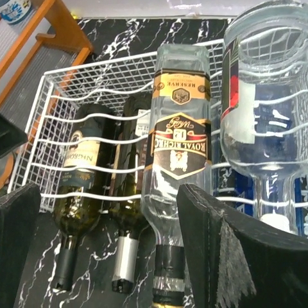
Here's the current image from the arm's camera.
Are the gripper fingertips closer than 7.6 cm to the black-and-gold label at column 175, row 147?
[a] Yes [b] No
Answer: [b]
